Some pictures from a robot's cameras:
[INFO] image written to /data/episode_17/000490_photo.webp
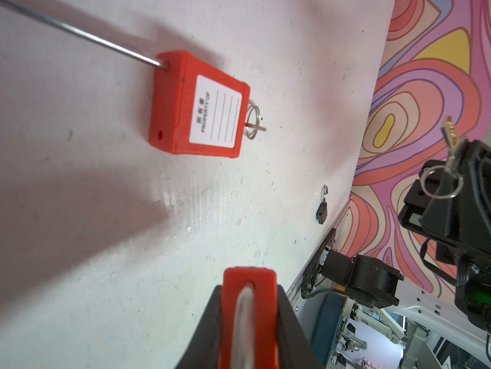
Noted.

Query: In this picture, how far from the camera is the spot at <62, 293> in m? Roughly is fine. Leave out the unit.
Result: 0.09
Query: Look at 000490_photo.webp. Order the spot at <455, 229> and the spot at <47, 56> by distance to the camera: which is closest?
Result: spot at <47, 56>
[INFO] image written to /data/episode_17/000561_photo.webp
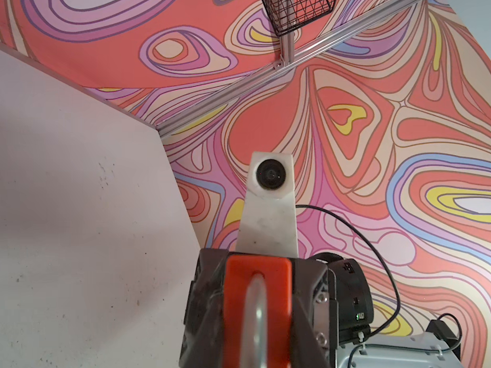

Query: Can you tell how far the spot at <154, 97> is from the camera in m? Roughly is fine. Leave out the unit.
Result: 0.70
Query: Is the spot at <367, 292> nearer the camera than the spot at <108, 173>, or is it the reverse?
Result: spot at <367, 292>
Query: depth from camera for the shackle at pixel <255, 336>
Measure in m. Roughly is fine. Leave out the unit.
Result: 0.07
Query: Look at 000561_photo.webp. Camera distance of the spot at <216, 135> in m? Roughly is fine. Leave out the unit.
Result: 0.84
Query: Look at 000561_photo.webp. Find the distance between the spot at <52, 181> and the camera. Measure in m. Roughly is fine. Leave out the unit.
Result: 0.37
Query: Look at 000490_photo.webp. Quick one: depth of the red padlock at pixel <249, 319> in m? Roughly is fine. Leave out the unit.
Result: 0.07
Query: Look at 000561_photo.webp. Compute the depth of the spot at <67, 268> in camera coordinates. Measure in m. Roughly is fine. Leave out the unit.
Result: 0.34
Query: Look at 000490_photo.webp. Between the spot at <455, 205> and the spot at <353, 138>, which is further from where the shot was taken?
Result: spot at <353, 138>
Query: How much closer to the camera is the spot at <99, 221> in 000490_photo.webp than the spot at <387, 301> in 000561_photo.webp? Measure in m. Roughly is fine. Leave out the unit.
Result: 0.62
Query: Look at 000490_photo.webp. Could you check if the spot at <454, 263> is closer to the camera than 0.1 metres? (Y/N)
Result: N
